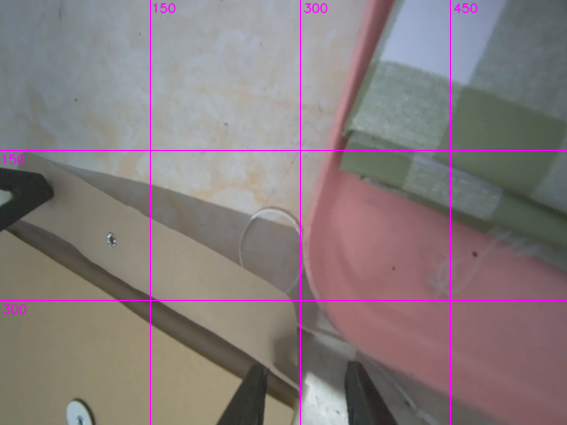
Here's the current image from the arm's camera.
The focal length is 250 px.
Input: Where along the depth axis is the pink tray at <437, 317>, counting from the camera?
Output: It's roughly 0.075 metres from the lens.
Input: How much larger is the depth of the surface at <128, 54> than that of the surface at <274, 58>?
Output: The surface at <128, 54> is farther by 0.040 metres.
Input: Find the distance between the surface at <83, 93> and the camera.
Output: 0.162 metres from the camera.
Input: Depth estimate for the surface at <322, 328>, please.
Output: Looks like 0.095 metres.
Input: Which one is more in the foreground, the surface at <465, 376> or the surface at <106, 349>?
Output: I'd say the surface at <465, 376>.
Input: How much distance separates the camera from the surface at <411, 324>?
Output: 0.079 metres.
